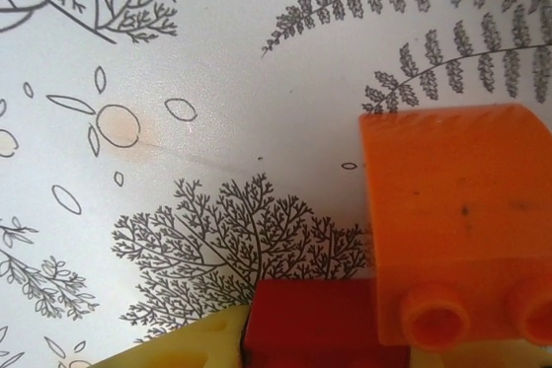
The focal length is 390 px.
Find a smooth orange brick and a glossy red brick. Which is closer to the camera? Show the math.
Smooth orange brick: at (474, 229), depth: about 5.7 cm
Glossy red brick: at (314, 323), depth: about 7.8 cm
Depths: 5.7 < 7.8
Closer: smooth orange brick
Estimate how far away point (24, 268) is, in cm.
9.2
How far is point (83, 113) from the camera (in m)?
0.08
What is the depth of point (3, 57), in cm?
7.4
